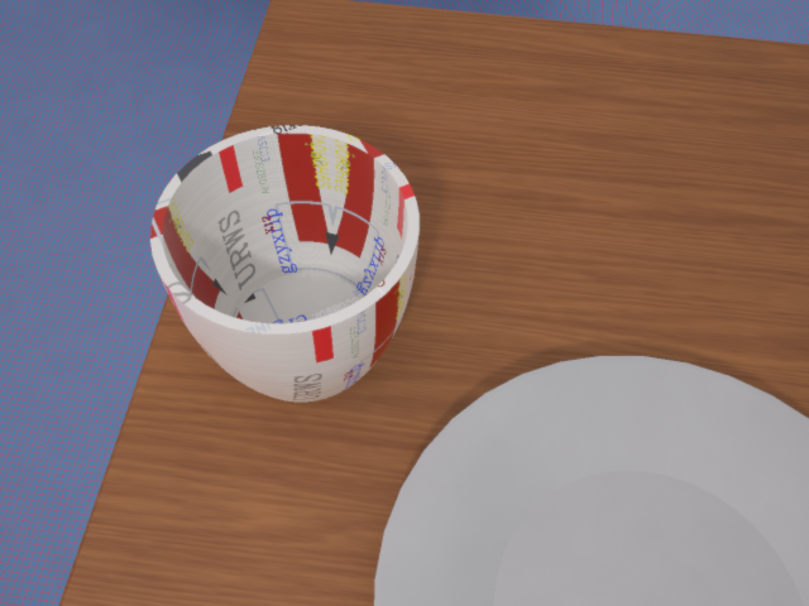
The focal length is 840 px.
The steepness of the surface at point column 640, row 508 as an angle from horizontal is 0 degrees.
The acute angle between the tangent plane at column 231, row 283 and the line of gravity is 18 degrees.
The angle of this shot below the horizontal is 57 degrees.
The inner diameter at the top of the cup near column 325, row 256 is 0.085 meters.
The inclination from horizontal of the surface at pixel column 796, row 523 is 23 degrees.
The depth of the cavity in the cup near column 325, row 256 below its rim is 0.072 meters.
